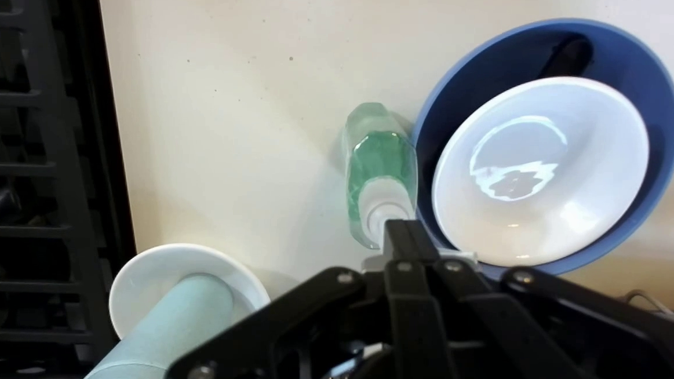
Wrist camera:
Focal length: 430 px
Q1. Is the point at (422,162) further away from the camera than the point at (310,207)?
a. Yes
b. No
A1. b

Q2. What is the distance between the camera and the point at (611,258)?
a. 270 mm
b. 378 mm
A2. b

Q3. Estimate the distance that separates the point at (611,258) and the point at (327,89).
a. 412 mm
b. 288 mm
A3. b

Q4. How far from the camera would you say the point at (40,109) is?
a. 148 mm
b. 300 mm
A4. b

